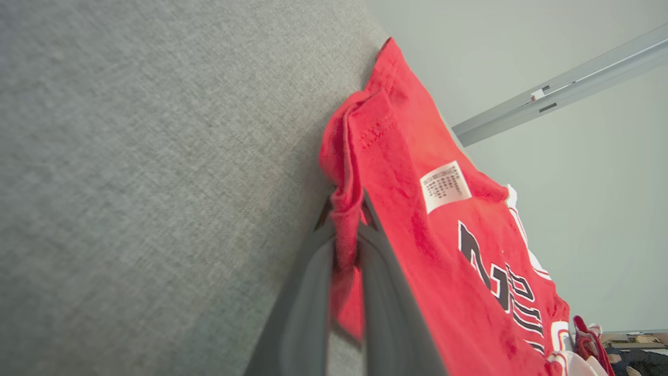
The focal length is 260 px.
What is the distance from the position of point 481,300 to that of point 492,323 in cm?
1.9

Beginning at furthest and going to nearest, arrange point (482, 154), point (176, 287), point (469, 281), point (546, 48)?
1. point (482, 154)
2. point (546, 48)
3. point (469, 281)
4. point (176, 287)

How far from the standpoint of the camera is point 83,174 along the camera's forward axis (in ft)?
0.217

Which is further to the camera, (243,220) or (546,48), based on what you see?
(546,48)

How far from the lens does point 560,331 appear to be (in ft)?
0.967

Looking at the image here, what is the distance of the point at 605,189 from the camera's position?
0.621 m

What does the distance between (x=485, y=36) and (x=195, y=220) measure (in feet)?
2.094

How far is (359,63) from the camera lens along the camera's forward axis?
0.637ft

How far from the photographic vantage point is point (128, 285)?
0.215 feet

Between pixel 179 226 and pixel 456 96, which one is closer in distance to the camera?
pixel 179 226

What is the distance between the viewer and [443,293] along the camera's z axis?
14.8cm

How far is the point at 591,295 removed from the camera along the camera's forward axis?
2.798ft

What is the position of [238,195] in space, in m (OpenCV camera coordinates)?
(-0.035, 0.006, 0.093)

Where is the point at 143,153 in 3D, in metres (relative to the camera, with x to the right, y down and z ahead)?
(-0.059, -0.008, 0.077)

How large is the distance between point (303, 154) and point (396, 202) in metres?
0.055

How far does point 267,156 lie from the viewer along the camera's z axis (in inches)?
4.20

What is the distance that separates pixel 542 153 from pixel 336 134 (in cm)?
72.9

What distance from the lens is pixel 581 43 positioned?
464 mm

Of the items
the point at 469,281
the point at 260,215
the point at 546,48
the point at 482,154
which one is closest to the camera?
the point at 260,215

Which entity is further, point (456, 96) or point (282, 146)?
point (456, 96)

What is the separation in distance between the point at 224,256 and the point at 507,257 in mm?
277

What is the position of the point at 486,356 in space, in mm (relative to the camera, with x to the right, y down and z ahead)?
(94, 110, 151)

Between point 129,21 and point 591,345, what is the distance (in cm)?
68.2
